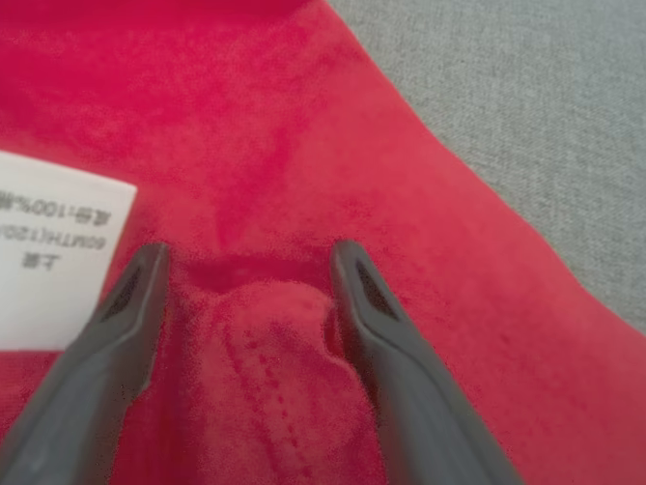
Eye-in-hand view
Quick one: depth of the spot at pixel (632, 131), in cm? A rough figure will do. Around 17 centimetres.
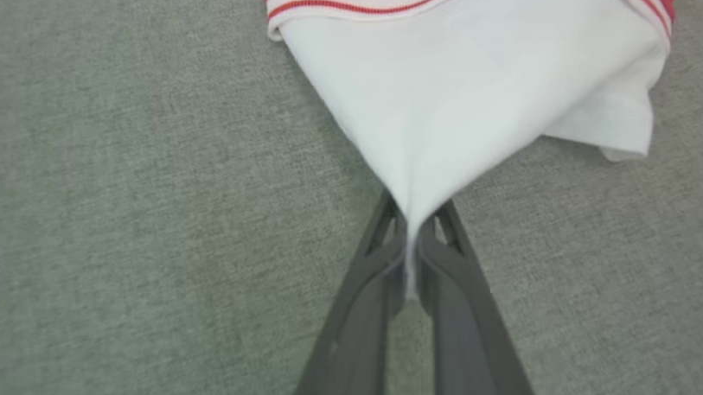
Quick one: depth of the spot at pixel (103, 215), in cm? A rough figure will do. Around 13 centimetres.
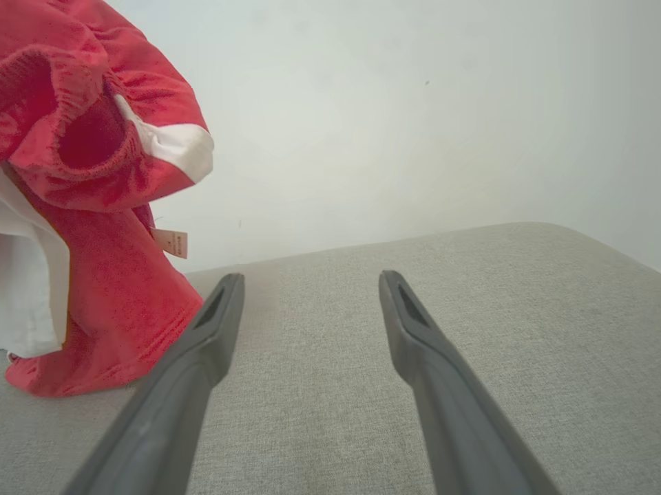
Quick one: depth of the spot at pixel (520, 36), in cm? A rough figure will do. Around 54 centimetres.
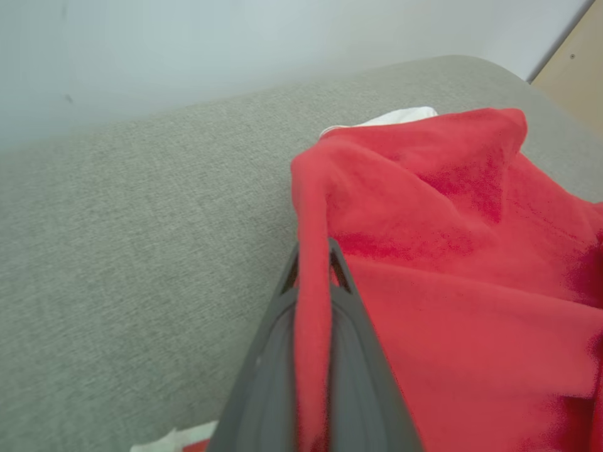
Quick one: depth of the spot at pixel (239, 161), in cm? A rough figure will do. Around 21 centimetres.
